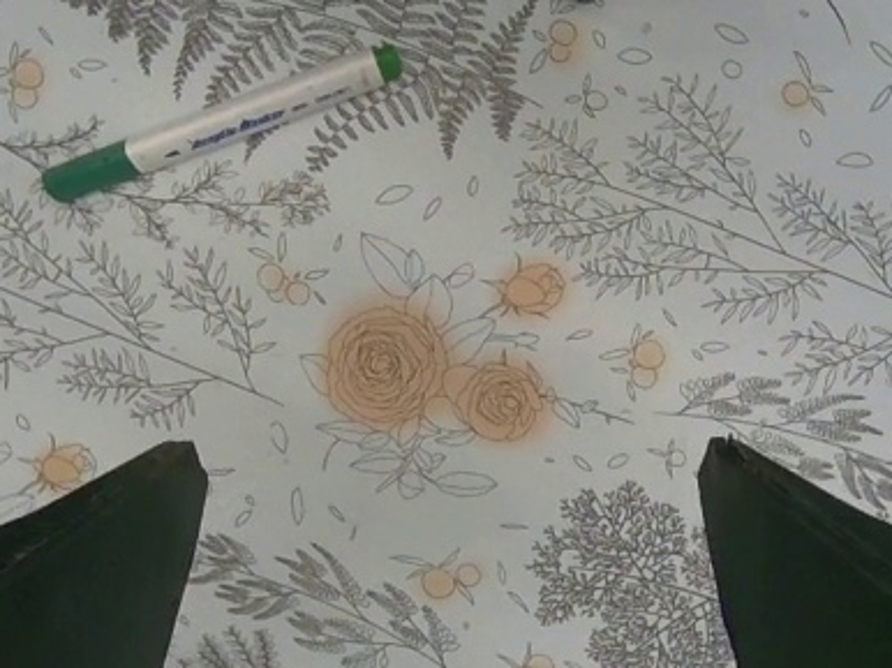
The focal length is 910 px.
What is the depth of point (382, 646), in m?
0.318
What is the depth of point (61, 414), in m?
0.312
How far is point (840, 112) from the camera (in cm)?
29.5
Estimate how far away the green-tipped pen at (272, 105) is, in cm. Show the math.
Real span: about 12.4 cm
Opposite edges: (44, 189), (400, 59)
Span in pixels = sqrt((400 - 44)^2 + (189 - 59)^2) = 379 px
Distance from the camera = focal length * real span / span in pixels = 910 * 12.4 / 379 = 29.8 cm
